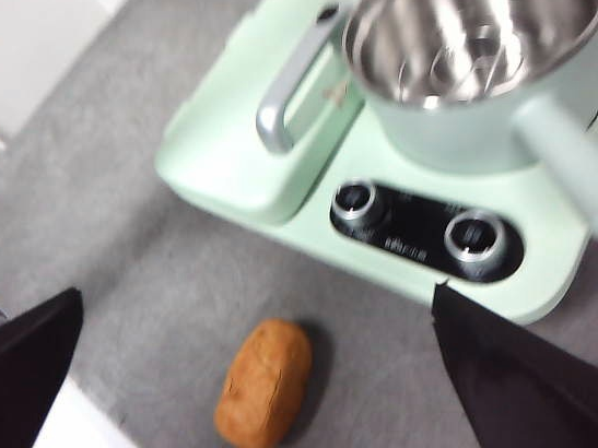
**Suppose the potato is dragged straight away from the steamer. Which way does it move in the camera's view, right or left?**
Left

**If the gripper's shell got scuffed by the steamer, which side, right or left in the camera's view, would the scuff most likely be on?**
Right

